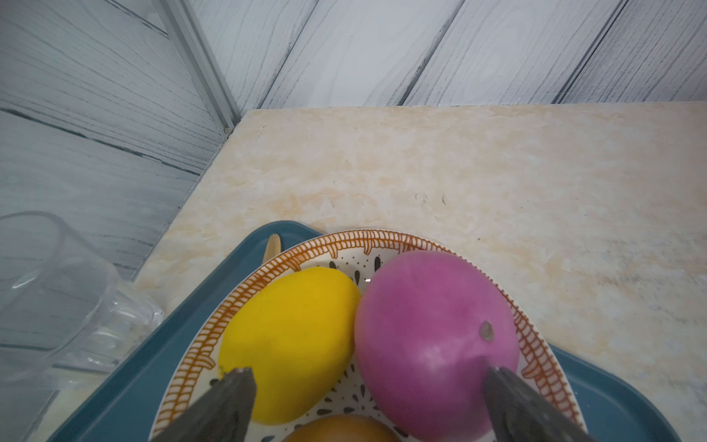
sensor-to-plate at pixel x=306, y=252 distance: 6.9 inches
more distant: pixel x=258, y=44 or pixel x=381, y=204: pixel x=258, y=44
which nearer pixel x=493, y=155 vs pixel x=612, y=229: pixel x=612, y=229
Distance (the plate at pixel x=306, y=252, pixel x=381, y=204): 4.1 inches
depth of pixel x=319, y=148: 12.3 inches
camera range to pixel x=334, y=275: 5.8 inches
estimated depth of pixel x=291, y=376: 4.6 inches
